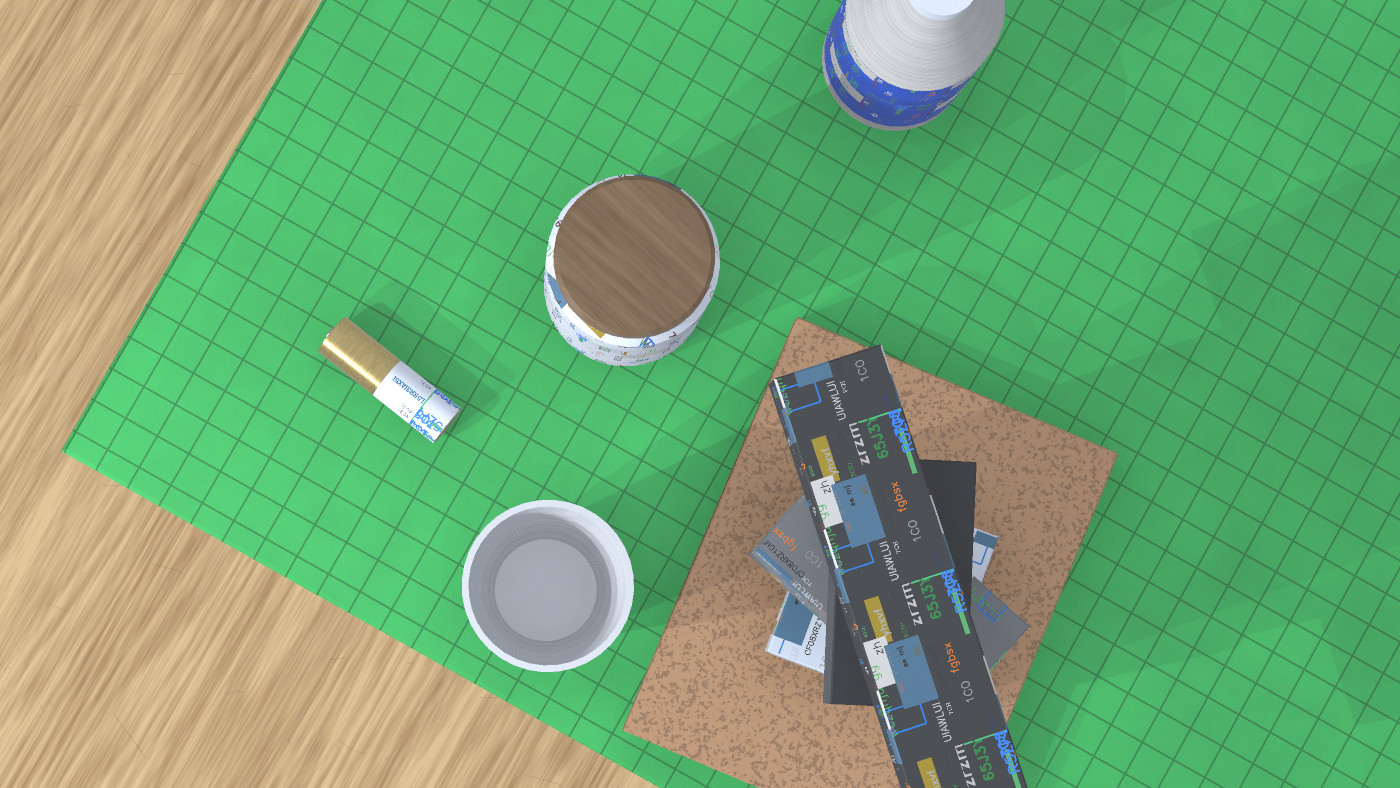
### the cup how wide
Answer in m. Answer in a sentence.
Measured across, the cup comes to 0.08 meters.

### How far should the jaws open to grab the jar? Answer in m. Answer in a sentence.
The span of the jar from edge to edge is 0.08 meters.

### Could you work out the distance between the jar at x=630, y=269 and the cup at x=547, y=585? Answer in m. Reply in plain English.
Straight-line distance, the jar at x=630, y=269 to the cup at x=547, y=585: 0.19 meters.

